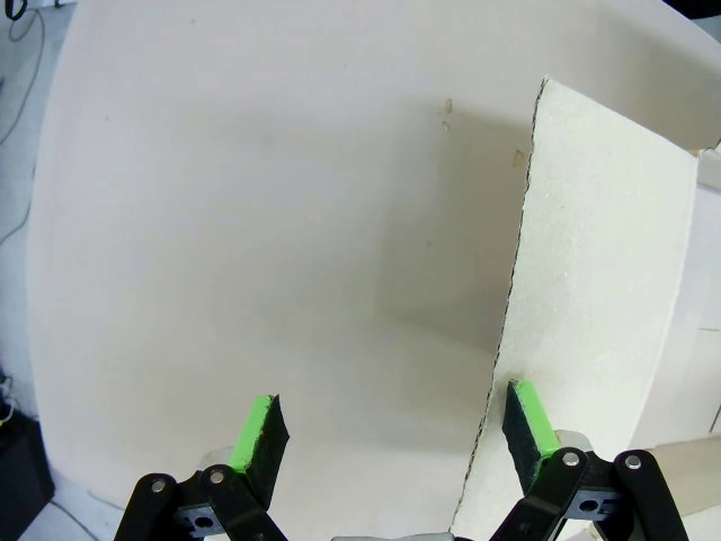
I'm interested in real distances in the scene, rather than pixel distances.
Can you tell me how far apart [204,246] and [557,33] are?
300mm

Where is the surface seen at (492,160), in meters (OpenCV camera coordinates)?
(0.089, -0.078, 0.259)

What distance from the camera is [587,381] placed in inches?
5.89

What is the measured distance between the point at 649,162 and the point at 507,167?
0.435ft

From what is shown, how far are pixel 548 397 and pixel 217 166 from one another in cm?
24.3

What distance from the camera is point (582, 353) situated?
146 mm

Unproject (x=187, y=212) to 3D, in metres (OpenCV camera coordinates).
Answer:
(-0.123, -0.046, 0.271)

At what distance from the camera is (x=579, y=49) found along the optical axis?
238 mm

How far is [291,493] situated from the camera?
0.32m

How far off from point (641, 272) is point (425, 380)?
18.5 centimetres

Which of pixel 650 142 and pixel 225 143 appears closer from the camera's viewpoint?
pixel 650 142

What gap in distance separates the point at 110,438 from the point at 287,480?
6.94 inches

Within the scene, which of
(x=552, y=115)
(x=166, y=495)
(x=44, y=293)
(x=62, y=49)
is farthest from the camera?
(x=44, y=293)

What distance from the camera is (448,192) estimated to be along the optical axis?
0.26m

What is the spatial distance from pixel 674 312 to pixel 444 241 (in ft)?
0.72

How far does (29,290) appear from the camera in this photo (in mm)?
287

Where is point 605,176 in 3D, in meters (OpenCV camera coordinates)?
(0.092, -0.038, 0.131)

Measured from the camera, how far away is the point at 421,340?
28.7 centimetres

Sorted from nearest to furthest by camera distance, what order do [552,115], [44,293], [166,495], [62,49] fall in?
1. [166,495]
2. [552,115]
3. [62,49]
4. [44,293]

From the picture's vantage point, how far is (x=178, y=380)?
29.9cm

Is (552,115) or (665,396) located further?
(665,396)

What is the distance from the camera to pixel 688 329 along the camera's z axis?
27.9cm
